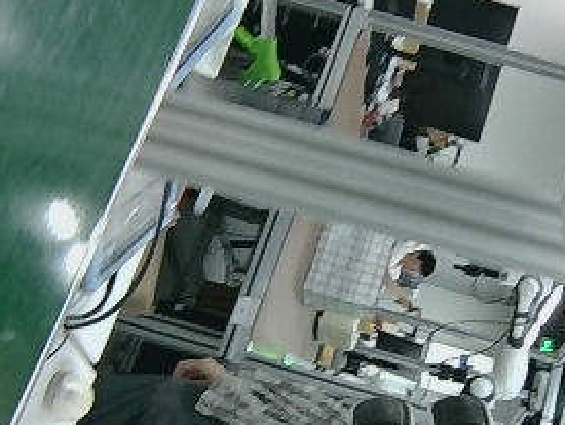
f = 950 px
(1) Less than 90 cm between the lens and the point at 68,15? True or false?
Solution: true
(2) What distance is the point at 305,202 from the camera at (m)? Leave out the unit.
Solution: 0.762
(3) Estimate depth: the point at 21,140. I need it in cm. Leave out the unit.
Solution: 37.9
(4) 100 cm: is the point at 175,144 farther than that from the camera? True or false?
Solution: false
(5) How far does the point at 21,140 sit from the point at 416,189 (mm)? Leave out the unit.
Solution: 408
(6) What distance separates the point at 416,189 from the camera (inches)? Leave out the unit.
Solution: 28.9
